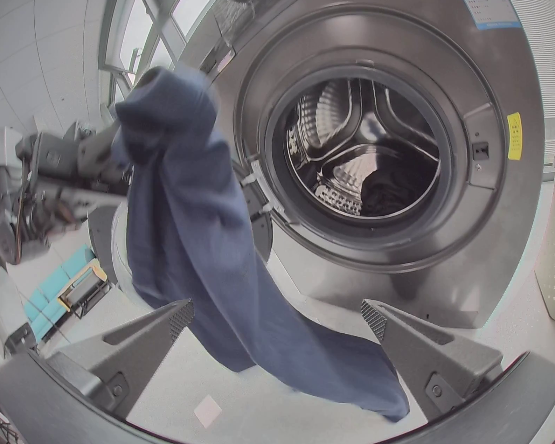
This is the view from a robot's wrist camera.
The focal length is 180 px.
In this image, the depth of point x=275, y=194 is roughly 16 inches.
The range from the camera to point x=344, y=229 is 15 inches.
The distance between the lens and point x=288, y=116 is 12 inches.
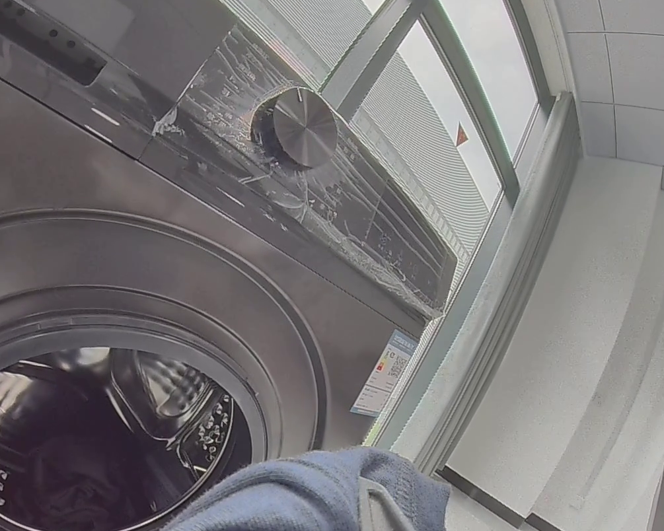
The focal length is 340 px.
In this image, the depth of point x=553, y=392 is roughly 78 inches.
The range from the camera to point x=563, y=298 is 86 inches.
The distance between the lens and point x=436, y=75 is 58 inches.
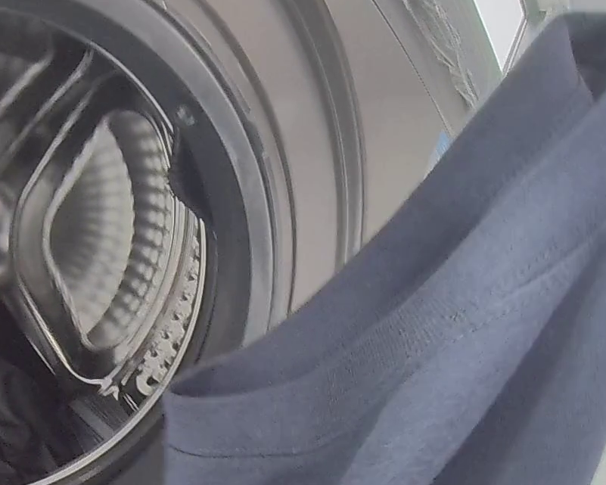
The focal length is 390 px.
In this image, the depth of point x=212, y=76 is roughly 7 inches.
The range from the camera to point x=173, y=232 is 20 inches.
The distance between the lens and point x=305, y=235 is 10 inches.
